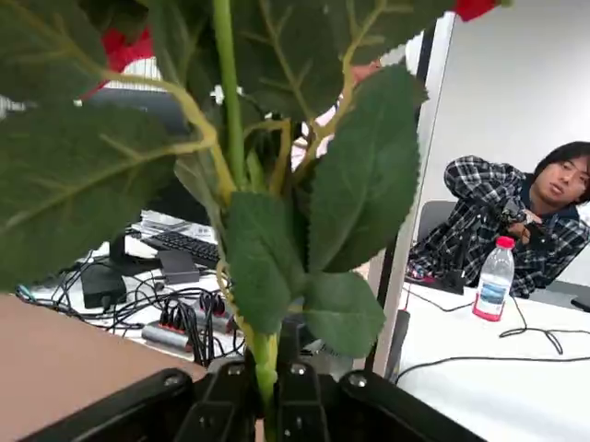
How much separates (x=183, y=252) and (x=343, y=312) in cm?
98.7

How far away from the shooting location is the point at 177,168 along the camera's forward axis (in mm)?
92

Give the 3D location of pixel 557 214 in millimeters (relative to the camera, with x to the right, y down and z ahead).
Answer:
(1051, -48, 1429)

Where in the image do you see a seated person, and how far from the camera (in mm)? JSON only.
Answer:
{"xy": [515, 221], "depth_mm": 1464}

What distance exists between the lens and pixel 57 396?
500mm

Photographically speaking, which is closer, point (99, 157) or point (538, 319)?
point (99, 157)

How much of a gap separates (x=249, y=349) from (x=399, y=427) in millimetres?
52

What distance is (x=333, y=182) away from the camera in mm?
86

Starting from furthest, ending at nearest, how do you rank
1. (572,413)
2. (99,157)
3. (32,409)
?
(572,413)
(32,409)
(99,157)

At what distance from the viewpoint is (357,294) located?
0.111 metres

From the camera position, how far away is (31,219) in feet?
0.240

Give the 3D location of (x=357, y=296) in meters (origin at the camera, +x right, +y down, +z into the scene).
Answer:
(0.019, 0.022, 0.111)

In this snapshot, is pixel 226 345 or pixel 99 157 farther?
pixel 226 345

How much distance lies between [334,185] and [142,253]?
1.059 meters

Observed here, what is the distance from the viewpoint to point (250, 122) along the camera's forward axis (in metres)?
0.091

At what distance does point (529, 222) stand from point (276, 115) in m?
1.689

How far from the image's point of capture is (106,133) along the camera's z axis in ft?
0.256

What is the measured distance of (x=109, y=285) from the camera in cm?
79.3
